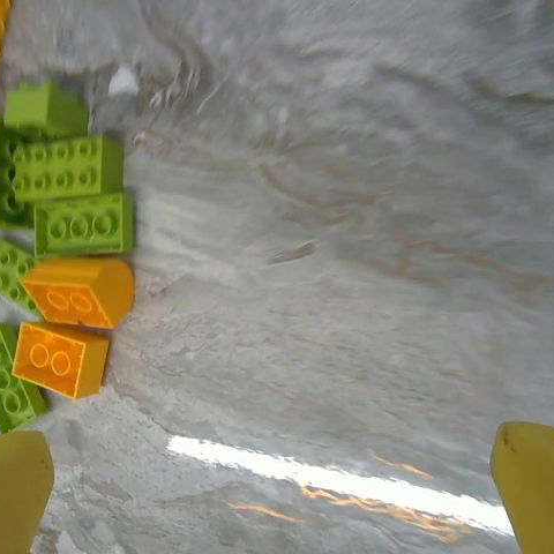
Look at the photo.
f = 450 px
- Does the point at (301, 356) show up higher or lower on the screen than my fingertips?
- higher
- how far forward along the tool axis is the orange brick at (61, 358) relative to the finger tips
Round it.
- approx. 14cm
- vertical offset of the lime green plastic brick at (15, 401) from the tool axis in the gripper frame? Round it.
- down by 11cm
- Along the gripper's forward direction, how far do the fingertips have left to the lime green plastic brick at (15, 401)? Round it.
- approx. 15cm
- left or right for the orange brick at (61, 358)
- left
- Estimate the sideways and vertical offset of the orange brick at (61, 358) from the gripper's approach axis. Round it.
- left by 11cm / down by 7cm
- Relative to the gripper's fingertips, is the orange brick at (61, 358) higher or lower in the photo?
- higher
